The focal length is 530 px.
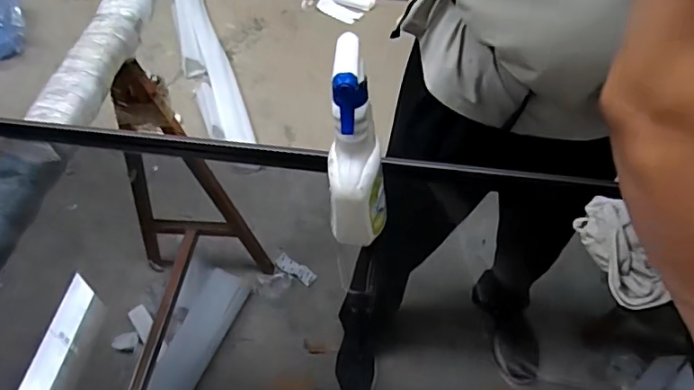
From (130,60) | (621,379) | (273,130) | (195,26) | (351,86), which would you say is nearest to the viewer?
(351,86)

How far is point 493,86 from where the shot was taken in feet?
2.412

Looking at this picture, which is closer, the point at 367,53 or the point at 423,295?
the point at 423,295

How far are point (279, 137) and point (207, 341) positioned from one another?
0.884m

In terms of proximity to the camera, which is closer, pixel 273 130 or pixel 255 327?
pixel 255 327

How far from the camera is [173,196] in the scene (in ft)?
6.484

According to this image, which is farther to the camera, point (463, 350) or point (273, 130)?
point (273, 130)

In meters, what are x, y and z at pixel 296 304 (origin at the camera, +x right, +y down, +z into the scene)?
(-0.145, 0.313, 1.529)

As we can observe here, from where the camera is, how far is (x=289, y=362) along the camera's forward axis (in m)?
1.436

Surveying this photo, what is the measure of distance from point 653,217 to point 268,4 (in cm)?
237.9

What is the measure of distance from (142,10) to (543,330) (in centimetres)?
123.0

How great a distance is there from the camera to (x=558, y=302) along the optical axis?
139.5 cm

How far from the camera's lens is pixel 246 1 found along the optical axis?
2.537 meters

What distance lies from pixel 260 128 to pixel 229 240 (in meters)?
0.564

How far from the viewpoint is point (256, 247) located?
158.5 cm

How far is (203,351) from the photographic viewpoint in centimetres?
144.4

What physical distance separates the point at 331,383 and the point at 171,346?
441 mm

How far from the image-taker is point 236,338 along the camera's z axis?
58.19 inches

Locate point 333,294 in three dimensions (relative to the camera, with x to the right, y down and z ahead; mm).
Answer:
(-38, 287, 1541)

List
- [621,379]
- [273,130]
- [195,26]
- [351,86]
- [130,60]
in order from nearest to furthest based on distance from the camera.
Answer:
[351,86] → [130,60] → [621,379] → [273,130] → [195,26]

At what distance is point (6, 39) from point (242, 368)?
6.405 ft

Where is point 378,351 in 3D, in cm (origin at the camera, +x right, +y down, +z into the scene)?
(8.1, 40.9, 139.2)

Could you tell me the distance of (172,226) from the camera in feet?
4.889
